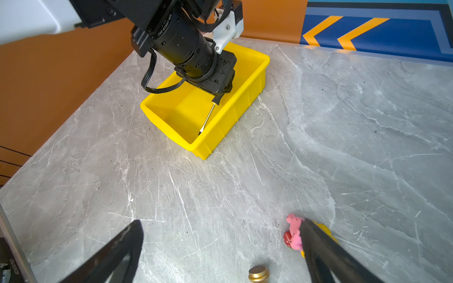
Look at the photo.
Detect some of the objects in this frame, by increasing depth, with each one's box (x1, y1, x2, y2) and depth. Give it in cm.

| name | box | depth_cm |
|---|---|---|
| pink toy figurine | [284, 213, 304, 251] | 20.7 |
| yellow plastic bin | [141, 43, 270, 160] | 40.5 |

